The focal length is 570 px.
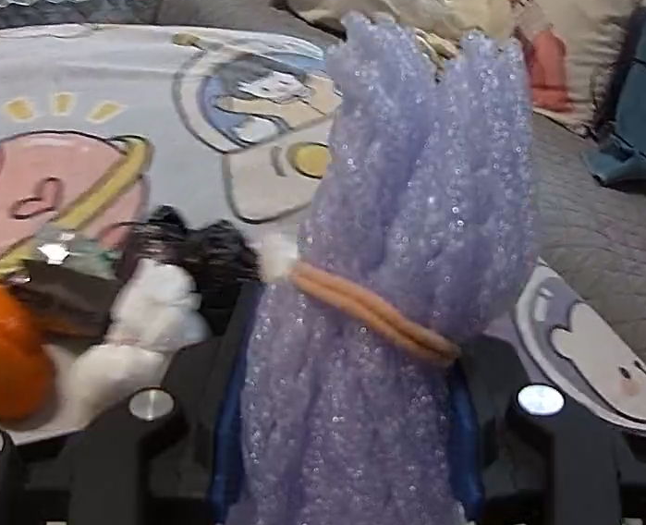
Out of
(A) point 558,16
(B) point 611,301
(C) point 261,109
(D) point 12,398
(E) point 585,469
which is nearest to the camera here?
(E) point 585,469

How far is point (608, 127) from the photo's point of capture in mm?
975

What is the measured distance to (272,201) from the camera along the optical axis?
1.304ft

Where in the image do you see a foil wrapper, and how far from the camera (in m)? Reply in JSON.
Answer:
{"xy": [68, 268], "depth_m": 0.251}

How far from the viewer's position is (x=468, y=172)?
86mm

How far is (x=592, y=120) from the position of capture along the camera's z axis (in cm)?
100.2

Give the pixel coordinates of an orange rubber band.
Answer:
(375, 313)

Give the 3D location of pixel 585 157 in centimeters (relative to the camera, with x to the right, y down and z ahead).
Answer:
(46.4, -17.2, 91.7)

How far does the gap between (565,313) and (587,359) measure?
0.142ft

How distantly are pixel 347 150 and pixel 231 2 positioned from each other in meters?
1.17

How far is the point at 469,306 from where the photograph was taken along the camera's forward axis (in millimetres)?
85

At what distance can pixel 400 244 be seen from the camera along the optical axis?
0.280 ft

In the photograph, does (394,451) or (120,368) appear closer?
(394,451)

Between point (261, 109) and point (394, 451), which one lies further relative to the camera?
point (261, 109)

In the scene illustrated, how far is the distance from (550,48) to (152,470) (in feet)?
3.72

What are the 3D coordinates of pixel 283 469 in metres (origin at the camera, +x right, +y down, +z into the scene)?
(-0.006, 0.033, 0.086)

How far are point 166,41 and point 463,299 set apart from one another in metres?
0.56

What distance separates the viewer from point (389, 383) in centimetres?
8.6

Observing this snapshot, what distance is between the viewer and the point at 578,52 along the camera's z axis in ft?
3.22
